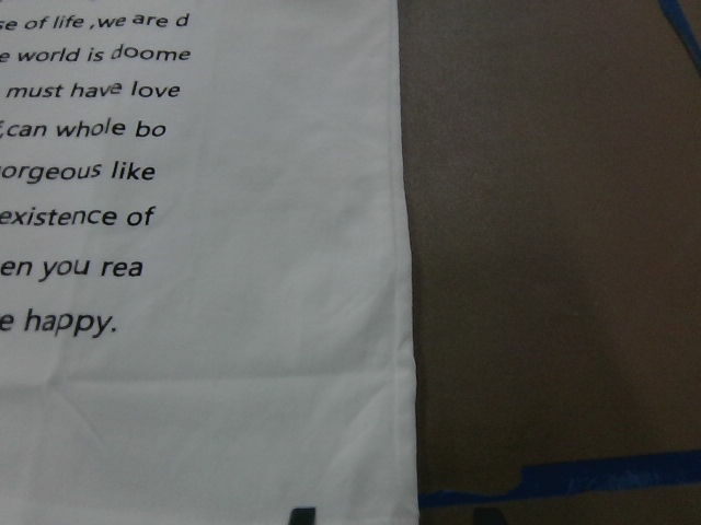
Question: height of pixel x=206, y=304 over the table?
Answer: Approx. 0.0 inches

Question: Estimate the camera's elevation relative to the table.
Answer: Approx. 7.2 inches

